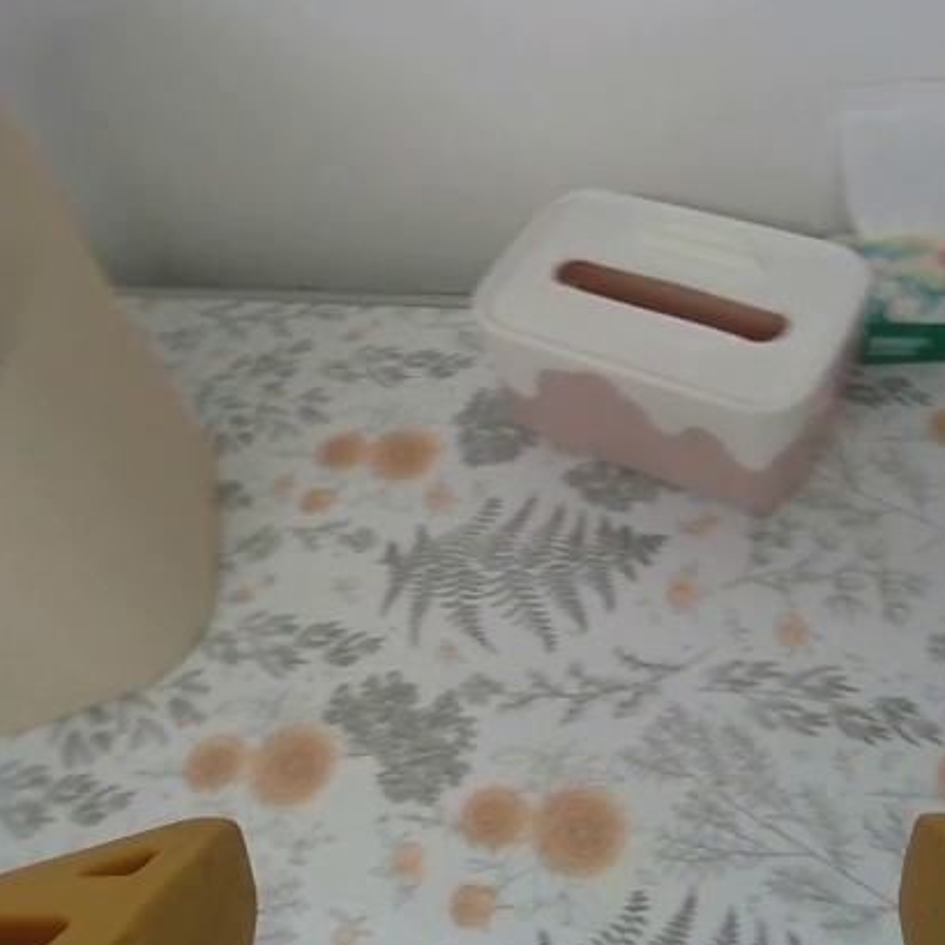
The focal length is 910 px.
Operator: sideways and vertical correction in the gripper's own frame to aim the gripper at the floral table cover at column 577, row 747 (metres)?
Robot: You'd move 0.002 m to the right and 0.211 m down.
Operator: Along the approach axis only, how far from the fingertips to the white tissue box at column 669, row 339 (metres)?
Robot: That'd be 0.382 m.
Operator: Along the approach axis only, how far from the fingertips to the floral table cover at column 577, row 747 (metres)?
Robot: That'd be 0.274 m.
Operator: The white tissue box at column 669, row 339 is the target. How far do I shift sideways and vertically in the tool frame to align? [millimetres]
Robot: In the gripper's own frame, pointing the fingers straight at the white tissue box at column 669, row 339 calls for a shift of 48 mm to the right and 43 mm down.
